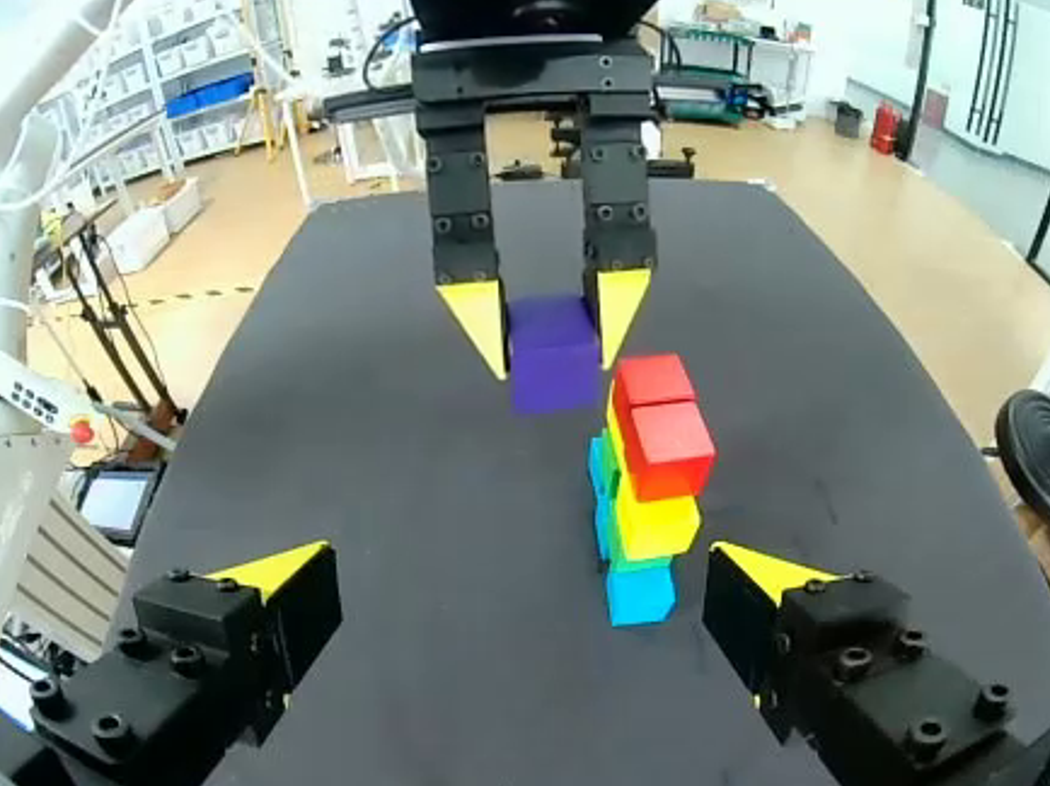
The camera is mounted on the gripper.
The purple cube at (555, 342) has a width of 3.0 cm.
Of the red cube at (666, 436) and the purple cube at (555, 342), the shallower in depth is the purple cube.
